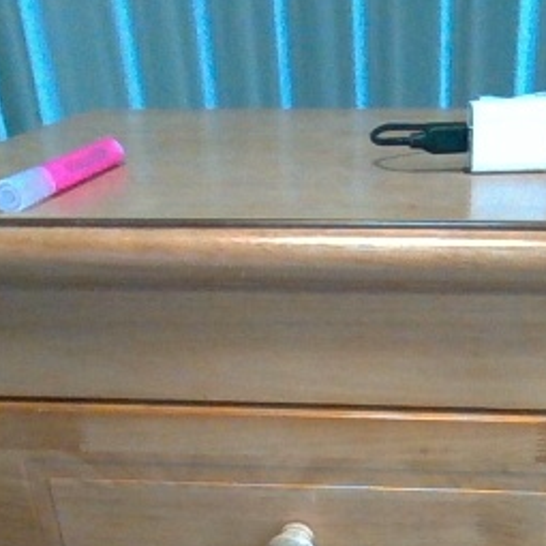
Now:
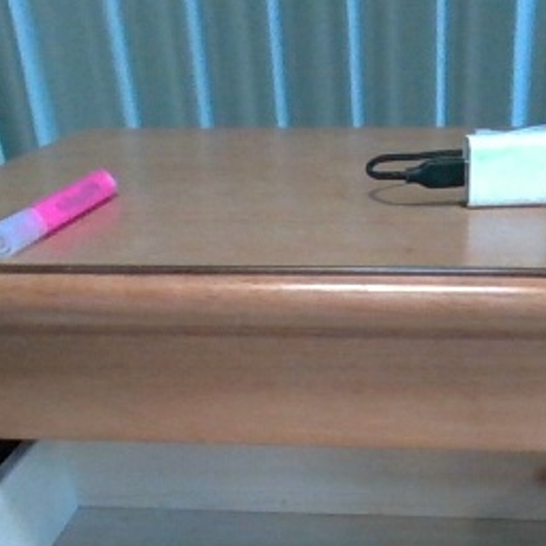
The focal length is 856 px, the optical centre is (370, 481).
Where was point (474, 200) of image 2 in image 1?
[477, 166]
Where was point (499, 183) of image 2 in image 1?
[502, 147]
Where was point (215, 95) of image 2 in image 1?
[220, 89]
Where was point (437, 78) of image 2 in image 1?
[441, 73]
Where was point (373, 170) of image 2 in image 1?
[377, 137]
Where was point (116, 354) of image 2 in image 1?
[123, 309]
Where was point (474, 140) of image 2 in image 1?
[477, 105]
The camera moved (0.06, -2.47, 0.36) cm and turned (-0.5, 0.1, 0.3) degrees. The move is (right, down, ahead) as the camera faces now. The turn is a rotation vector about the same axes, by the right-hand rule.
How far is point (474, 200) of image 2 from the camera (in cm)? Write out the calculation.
Match in image 1: (477, 166)
Lens distortion: small
Without the rotation = (477, 166) rotated by (0.5, -0.1, -0.3) degrees = (474, 157)
Parallax in y = 157 - 200 = -43 px
Pixels from centre = 157 - 481 = -324 px
Depth = (focal length * move down - pixels from centre * move ahead) / parallax = (856 * (-2.47) - (-324) * 0.36) / (-43) = (-2114.32 - (-116.64)) / (-43) = -1997.68 / (-43) = 46.5 cm
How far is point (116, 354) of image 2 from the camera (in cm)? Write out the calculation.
Match in image 1: (123, 309)
Lens distortion: small
Without the rotation = (123, 309) rotated by (0.5, -0.1, -0.3) degrees = (120, 302)
Parallax in y = 302 - 354 = -52 px
Pixels from centre = 302 - 481 = -179 px
Depth = (focal length * move down - pixels from centre * move ahead) / parallax = (856 * (-2.47) - (-179) * 0.36) / (-52) = (-2114.32 - (-64.44)) / (-52) = -2049.88 / (-52) = 39.4 cm
